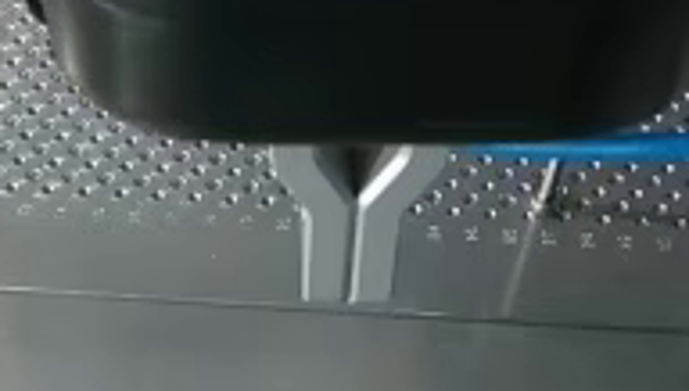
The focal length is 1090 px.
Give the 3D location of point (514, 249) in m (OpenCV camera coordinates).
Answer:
(0.089, 0.028, 0.579)

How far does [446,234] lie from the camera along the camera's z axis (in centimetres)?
58.2

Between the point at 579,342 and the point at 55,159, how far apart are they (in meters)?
0.30

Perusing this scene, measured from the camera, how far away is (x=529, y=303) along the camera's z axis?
555 mm

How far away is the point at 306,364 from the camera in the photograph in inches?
20.50

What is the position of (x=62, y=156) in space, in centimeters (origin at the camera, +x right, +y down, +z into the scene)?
(-15.7, -2.2, 60.0)

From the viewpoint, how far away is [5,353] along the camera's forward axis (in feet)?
1.68

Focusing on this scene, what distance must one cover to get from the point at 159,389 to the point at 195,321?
0.04m

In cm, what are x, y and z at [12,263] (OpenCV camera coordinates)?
(-17.0, 3.5, 54.7)

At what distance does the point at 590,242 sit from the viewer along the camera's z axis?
0.58 meters

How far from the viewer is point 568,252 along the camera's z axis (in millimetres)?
579

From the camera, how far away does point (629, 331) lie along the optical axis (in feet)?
1.80

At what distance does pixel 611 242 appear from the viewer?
0.59m

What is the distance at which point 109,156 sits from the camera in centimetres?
60.3

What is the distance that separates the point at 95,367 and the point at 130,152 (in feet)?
0.47

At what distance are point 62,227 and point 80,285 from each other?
4.0 cm

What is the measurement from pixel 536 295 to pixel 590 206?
0.07 meters
